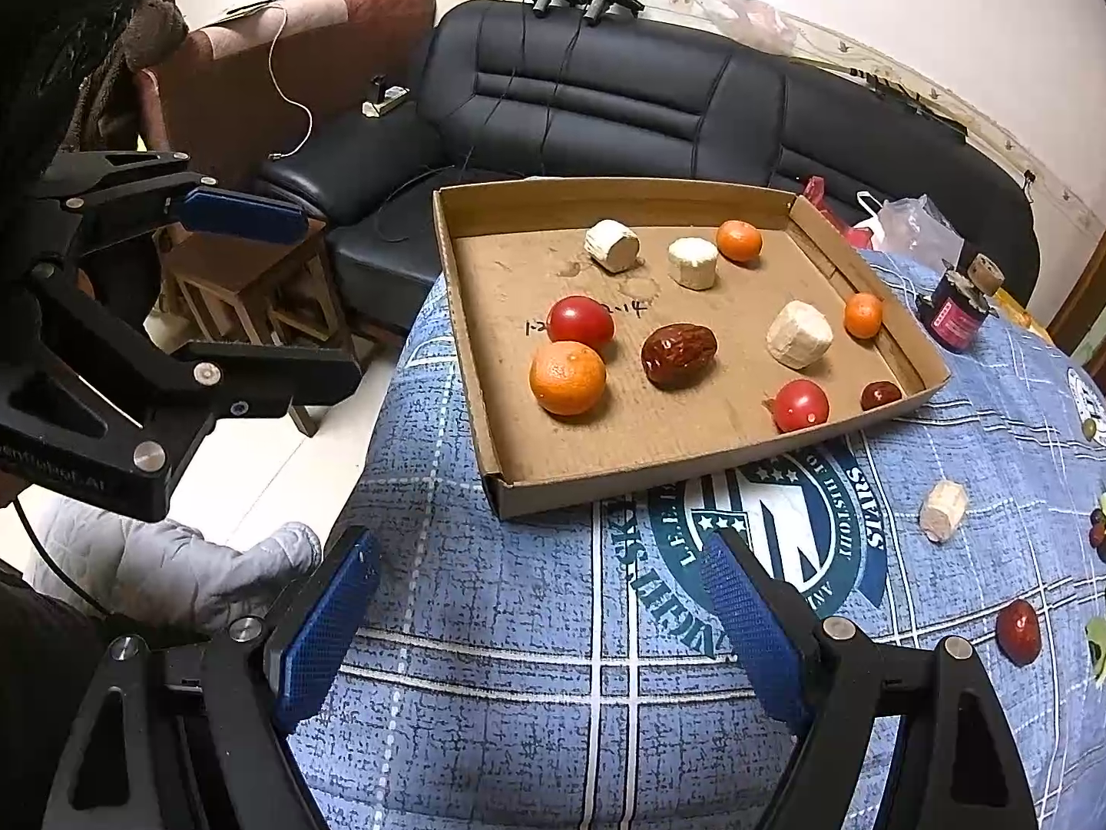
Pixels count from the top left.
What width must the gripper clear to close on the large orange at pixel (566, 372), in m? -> 0.033
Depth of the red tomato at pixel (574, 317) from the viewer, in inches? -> 8.7
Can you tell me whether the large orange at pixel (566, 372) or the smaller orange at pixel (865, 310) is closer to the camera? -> large orange
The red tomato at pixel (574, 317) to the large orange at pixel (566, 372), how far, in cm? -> 3.4
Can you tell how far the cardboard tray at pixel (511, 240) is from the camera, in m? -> 0.298
